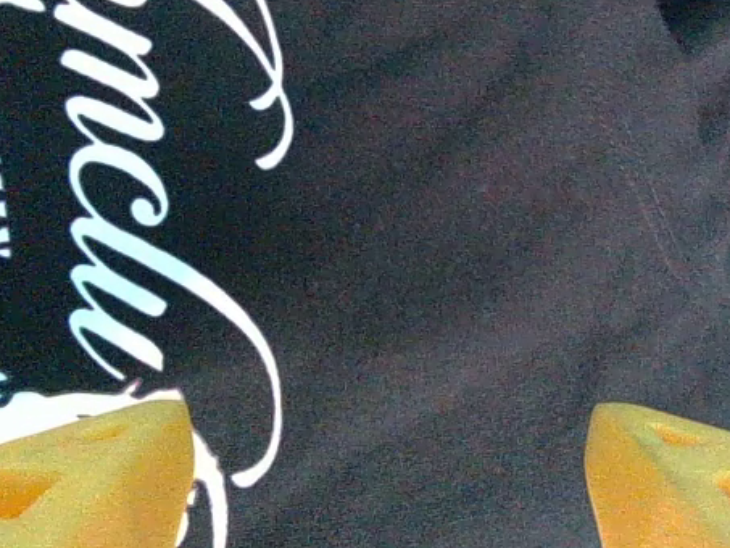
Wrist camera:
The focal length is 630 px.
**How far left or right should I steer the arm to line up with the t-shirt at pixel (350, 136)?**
Measured sideways from the fingers, the position of the t-shirt at pixel (350, 136) is 1.0 cm left.

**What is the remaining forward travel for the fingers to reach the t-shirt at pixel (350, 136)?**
The fingertips would draw level with the t-shirt at pixel (350, 136) after a forward move of 8.2 cm.

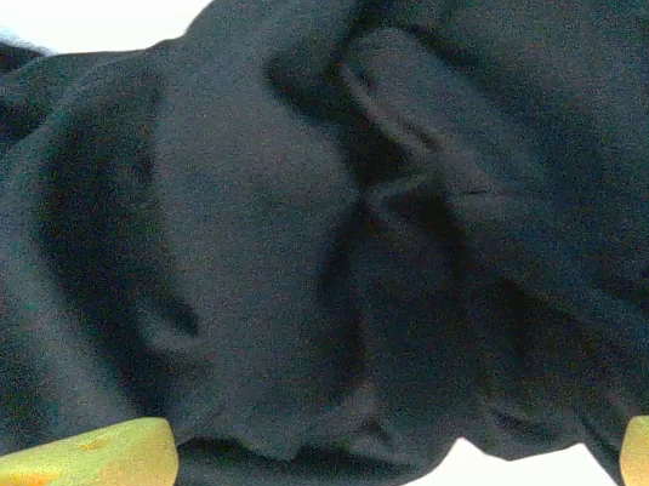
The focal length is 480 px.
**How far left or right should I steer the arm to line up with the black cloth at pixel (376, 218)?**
Measured sideways from the fingers, the position of the black cloth at pixel (376, 218) is 0.6 cm left.

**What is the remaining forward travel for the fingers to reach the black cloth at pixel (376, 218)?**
The fingertips would draw level with the black cloth at pixel (376, 218) after a forward move of 7.7 cm.

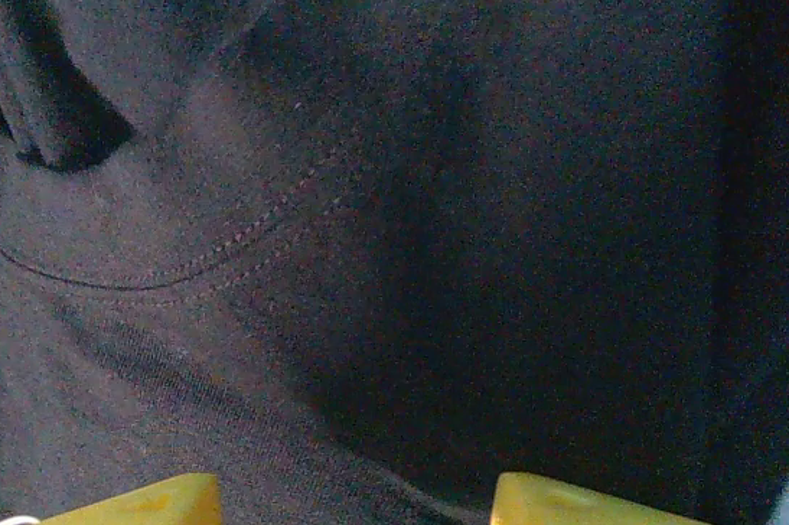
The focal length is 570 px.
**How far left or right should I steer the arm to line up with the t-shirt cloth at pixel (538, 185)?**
Measured sideways from the fingers, the position of the t-shirt cloth at pixel (538, 185) is 2.6 cm right.

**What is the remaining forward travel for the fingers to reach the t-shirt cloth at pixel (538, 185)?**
The fingertips would draw level with the t-shirt cloth at pixel (538, 185) after a forward move of 1.3 cm.

